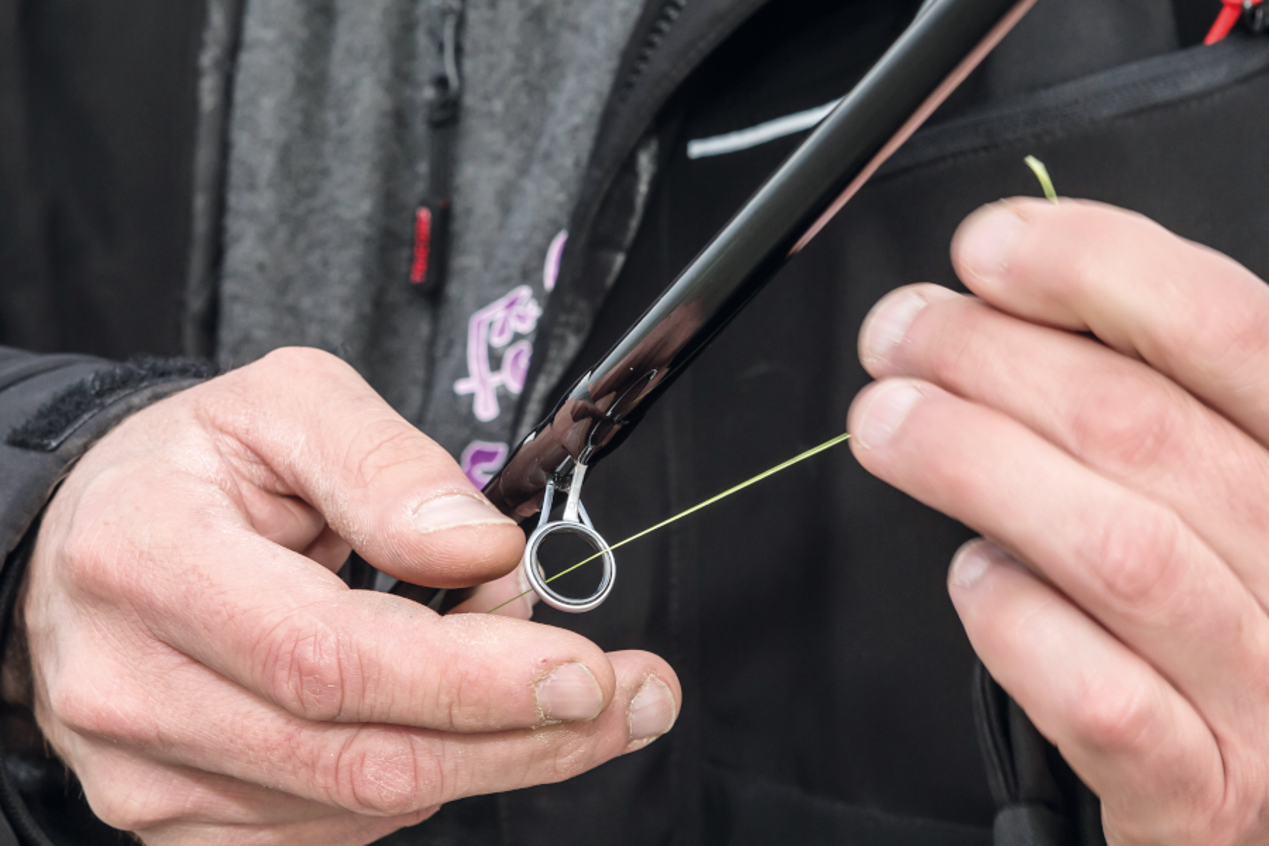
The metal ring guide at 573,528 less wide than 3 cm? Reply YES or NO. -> YES
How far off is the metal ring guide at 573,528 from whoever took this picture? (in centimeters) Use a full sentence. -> From where the picture was taken, the metal ring guide at 573,528 is about 17.5 cm away.
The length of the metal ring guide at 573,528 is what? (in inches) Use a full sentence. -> The object referred to as the metal ring guide at 573,528 is roughly 1.1 in long.
